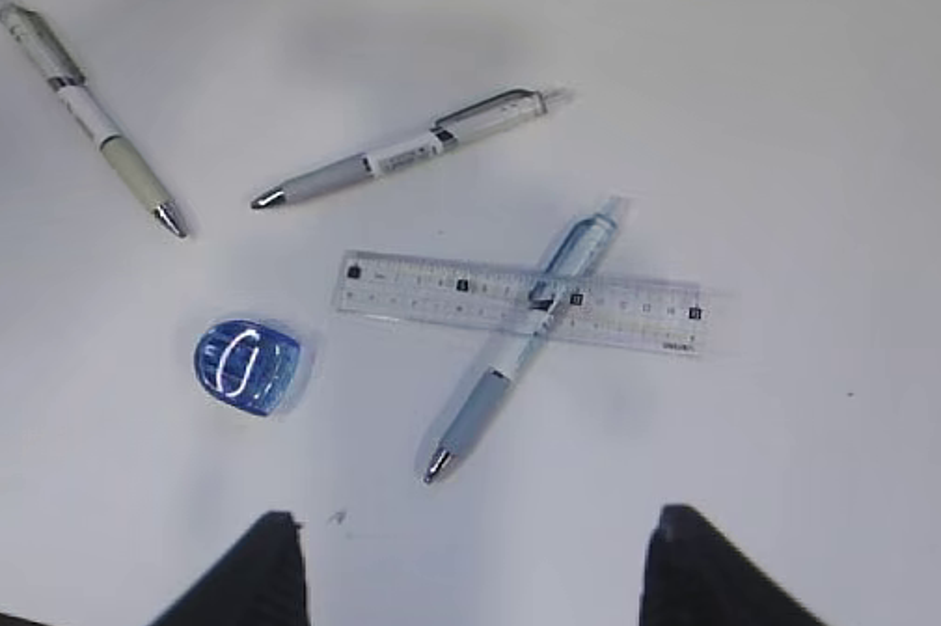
If a cover slid in from the right edge of the image, would the blue pen located at <522, 341> be hidden after or before the beige pen located at <86, 112>?
a: before
b: after
a
Viewing this image upside down (turned, not mirrored), which side of the beige pen located at <86, 112> is the blue pen located at <522, 341> on, left or right?
a: left
b: right
a
